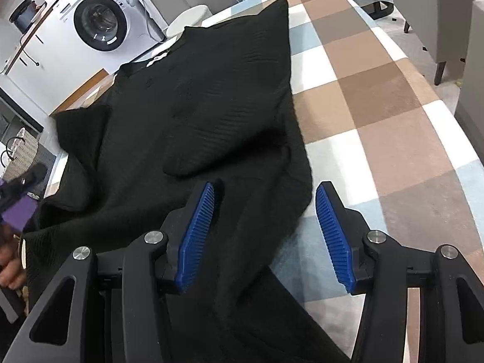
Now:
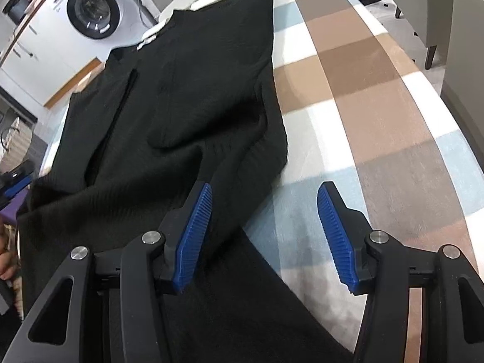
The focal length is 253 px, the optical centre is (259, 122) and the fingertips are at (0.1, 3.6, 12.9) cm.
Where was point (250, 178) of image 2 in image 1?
[275, 213]
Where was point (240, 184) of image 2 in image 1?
[264, 218]
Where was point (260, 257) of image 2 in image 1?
[284, 290]
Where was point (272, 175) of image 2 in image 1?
[297, 210]
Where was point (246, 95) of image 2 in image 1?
[267, 125]
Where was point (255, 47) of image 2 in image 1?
[274, 73]
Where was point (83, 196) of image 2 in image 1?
[95, 220]
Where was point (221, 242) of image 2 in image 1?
[249, 283]
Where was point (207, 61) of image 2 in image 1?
[222, 85]
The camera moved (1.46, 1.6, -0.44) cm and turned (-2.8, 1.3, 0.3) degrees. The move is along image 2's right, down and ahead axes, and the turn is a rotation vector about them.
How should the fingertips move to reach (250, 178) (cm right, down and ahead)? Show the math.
Same point in image 1: (275, 213)
Lens distortion: too large to triangulate
Estimated depth ≈ 19.4 cm
Right of the camera = (x - centre x) · depth / focal length = (250 - 259) · 19.4 / 253 = -0.7 cm
Down from the camera = (y - centre y) · depth / focal length = (178 - 122) · 19.4 / 253 = 4.3 cm
From the fingertips = (right, down, depth) - fingertips = (-0.7, 4.3, 19.4) - (0.1, 3.6, 12.9) = (-0.8, 0.7, 6.5) cm
Would the fingertips close on that exact spot? no
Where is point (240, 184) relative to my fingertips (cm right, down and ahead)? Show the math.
Same point in image 1: (264, 218)
Lens distortion: too large to triangulate
Estimated depth ≈ 19.1 cm
Right of the camera = (x - centre x) · depth / focal length = (240 - 259) · 19.1 / 253 = -1.4 cm
Down from the camera = (y - centre y) · depth / focal length = (184 - 122) · 19.1 / 253 = 4.7 cm
From the fingertips = (right, down, depth) - fingertips = (-1.4, 4.7, 19.1) - (0.1, 3.6, 12.9) = (-1.5, 1.1, 6.2) cm
Would the fingertips close on that exact spot? no
